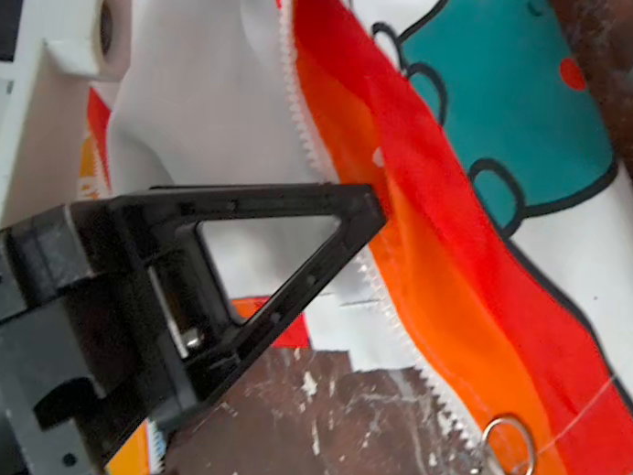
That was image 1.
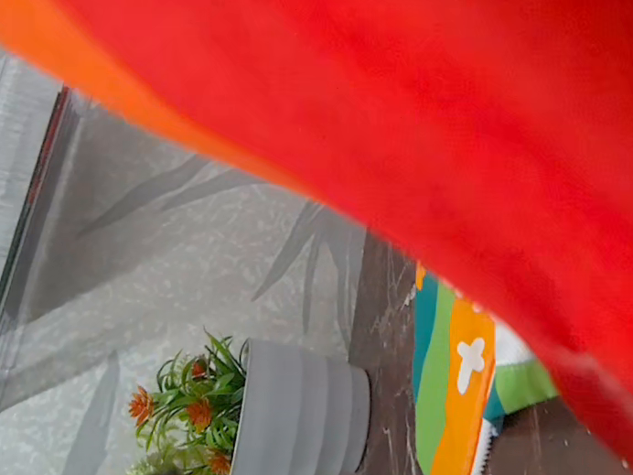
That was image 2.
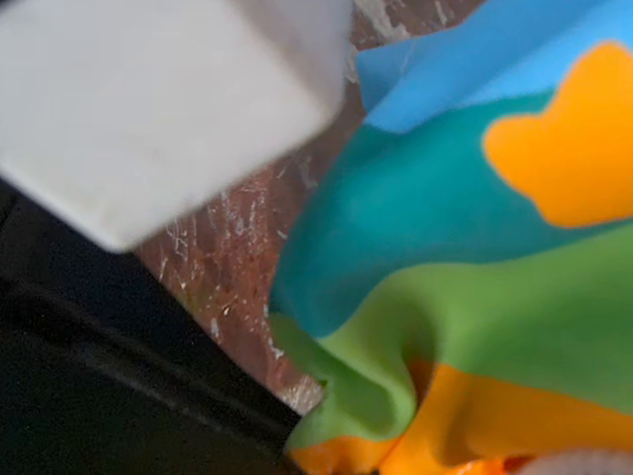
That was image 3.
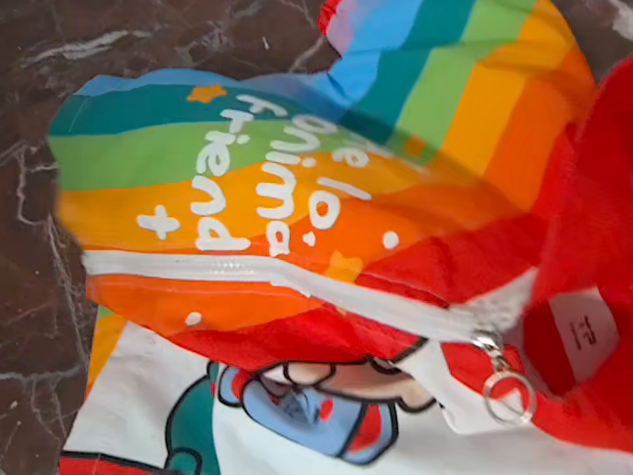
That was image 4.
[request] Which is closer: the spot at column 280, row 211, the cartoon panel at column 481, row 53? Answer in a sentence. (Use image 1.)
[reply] The cartoon panel at column 481, row 53 is the nearer one.
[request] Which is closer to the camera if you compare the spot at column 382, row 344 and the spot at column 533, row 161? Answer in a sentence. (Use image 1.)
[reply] The spot at column 533, row 161 is closer to the camera.
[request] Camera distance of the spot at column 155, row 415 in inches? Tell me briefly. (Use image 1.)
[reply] 8.2 in.
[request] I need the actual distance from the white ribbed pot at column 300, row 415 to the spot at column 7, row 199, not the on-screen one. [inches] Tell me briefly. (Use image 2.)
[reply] Estimated: 12.8 in.
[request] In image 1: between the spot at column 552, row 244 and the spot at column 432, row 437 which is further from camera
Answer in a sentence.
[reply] That would be the spot at column 432, row 437.
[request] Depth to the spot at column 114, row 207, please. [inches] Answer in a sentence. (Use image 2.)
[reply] The spot at column 114, row 207 sits about 30.9 in away.
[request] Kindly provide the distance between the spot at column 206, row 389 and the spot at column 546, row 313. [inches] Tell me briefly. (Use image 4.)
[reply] Around 8.4 in, point to point.
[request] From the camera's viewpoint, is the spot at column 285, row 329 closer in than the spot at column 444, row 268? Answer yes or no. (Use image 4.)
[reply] no
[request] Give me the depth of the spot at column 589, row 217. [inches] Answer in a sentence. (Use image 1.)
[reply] It's roughly 6.1 in from the lens.
